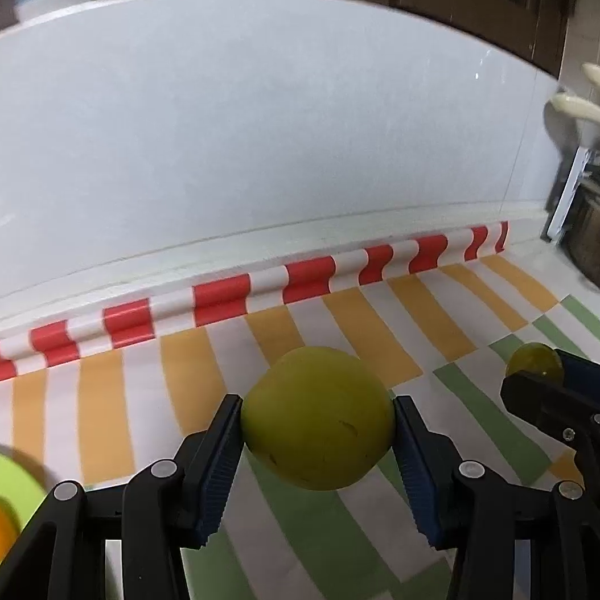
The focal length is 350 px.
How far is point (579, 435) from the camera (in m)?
0.09
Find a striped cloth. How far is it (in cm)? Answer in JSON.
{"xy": [264, 336], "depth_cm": 26.7}
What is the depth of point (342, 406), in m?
0.10
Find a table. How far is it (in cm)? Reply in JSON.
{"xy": [538, 268], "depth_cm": 38.3}
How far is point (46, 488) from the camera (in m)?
0.15
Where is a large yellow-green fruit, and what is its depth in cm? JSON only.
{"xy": [316, 417], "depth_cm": 9.2}
